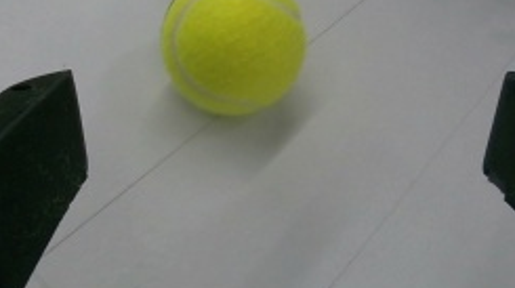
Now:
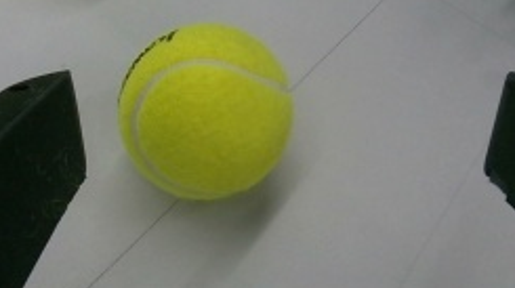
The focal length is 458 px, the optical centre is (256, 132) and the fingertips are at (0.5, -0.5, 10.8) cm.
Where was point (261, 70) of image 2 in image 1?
out of view
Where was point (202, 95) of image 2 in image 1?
[228, 11]
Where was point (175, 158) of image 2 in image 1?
[205, 65]
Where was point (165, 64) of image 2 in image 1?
out of view
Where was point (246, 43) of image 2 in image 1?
out of view
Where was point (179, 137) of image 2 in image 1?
[209, 45]
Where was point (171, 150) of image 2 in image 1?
[202, 57]
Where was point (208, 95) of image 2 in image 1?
[232, 11]
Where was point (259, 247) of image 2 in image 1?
[276, 162]
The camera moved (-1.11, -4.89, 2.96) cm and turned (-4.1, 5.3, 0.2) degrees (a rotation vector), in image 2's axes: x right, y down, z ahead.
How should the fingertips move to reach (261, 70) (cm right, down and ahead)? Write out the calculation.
In image 1: out of view, so can't triangulate
Depth by eye ≈ 15.8 cm
Right of the camera = (x − centre x) × depth / focal length = (261 − 256) × 15.8 / 458 = 0.2 cm
Down from the camera = (y − centre y) × depth / focal length = (70 − 132) × 15.8 / 458 = -2.1 cm
From the fingertips = (right, down, depth) − fingertips = (0.2, -2.1, 15.8) − (0.5, -0.5, 10.8) = (-0.3, -1.6, 5.0) cm
If I closed now, would that point be between the fingertips? no
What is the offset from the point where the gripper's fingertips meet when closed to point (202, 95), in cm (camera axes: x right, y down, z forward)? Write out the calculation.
In image 1: (228, 11)
Lens distortion: small
With the camera's turn undone = (228, 11) rotated by (4.1, -5.3, -0.2) degrees = (183, -26)
Parallax in y = -26 − 95 = -121 px
Pixels from centre = -26 − 132 = -158 px
Depth = (focal length × move down − pixels from centre × move ahead) / parallax = (458 × (-4.89) − (-158) × 2.96) / (-121) = (-2239.62 − (-467.68)) / (-121) = -1771.94 / (-121) = 14.6 cm
Right of the camera = (x − centre x) × depth / focal length = (202 − 256) × 14.6 / 458 = -1.7 cm
Down from the camera = (y − centre y) × depth / focal length = (95 − 132) × 14.6 / 458 = -1.2 cm
From the fingertips = (right, down, depth) − fingertips = (-1.7, -1.2, 14.6) − (0.5, -0.5, 10.8) = (-2.2, -0.7, 3.8) cm
If I closed now, would that point be between the fingertips? no
